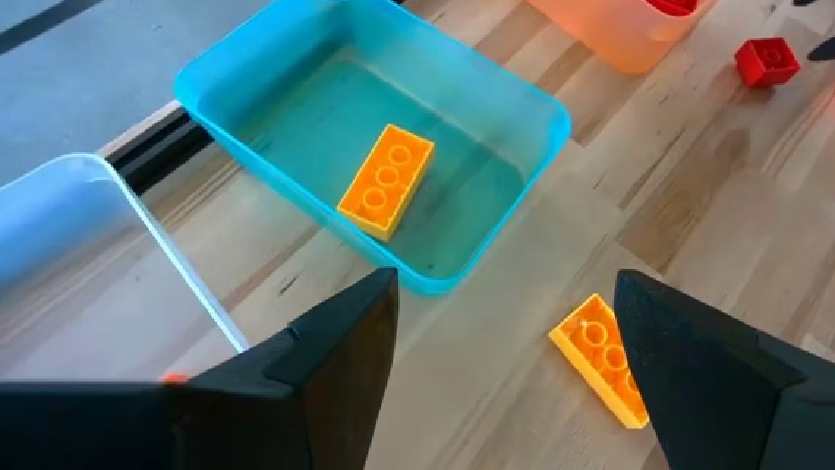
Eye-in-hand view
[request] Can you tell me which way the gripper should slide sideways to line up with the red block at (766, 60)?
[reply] right
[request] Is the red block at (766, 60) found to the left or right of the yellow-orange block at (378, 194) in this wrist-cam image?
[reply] right
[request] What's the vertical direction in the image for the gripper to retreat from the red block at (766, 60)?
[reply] down
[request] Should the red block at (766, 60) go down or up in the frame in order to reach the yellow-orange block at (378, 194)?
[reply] down
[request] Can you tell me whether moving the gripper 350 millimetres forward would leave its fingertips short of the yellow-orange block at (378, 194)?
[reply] no
